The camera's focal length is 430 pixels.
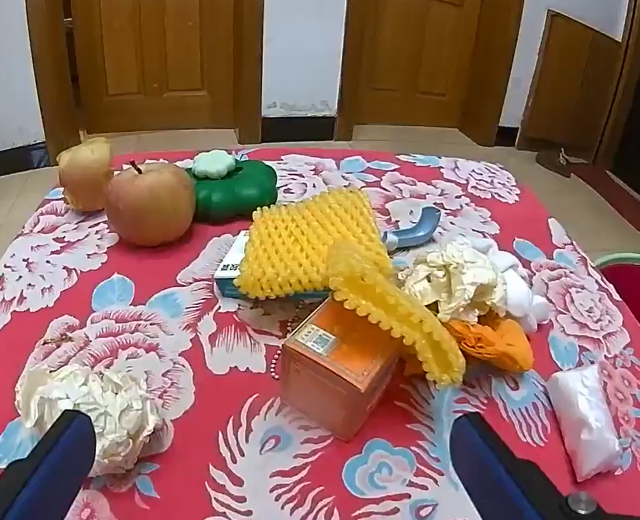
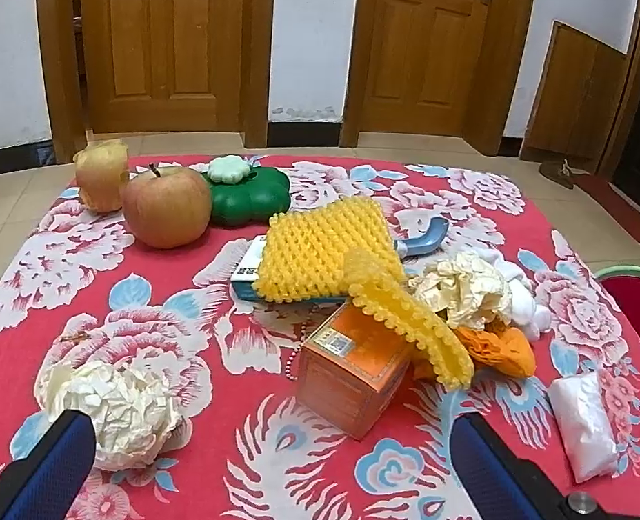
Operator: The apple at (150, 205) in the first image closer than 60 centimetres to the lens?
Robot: Yes
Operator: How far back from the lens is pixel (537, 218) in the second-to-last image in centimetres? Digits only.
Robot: 42.7
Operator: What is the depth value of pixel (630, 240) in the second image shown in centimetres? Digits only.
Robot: 176.9
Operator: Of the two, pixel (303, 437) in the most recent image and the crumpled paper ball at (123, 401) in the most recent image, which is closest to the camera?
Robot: crumpled paper ball at (123, 401) in the most recent image
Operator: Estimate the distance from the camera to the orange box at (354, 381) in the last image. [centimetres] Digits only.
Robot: 18.7
